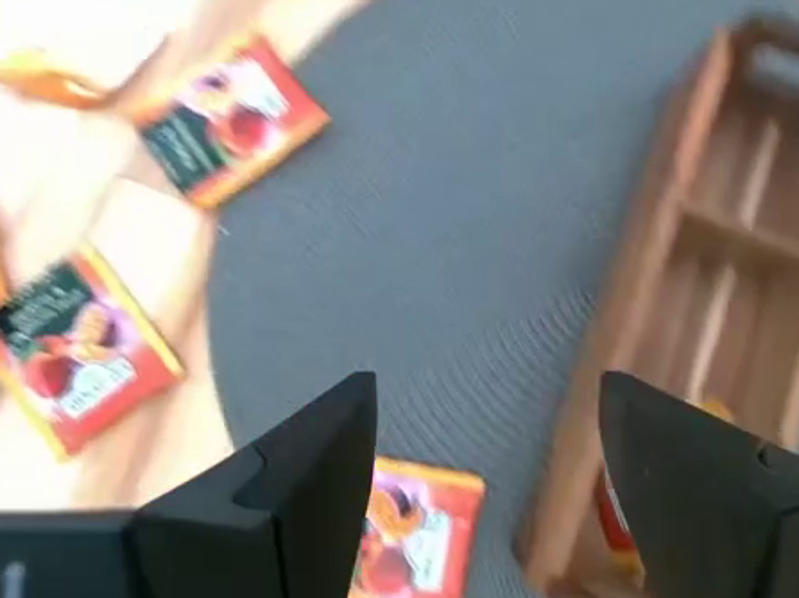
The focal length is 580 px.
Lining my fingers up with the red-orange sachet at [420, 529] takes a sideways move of 18 mm left.
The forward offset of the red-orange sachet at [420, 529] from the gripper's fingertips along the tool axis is 106 mm.
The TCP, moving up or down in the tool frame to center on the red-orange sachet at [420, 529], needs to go 124 mm down.
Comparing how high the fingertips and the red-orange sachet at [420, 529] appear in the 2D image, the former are higher.
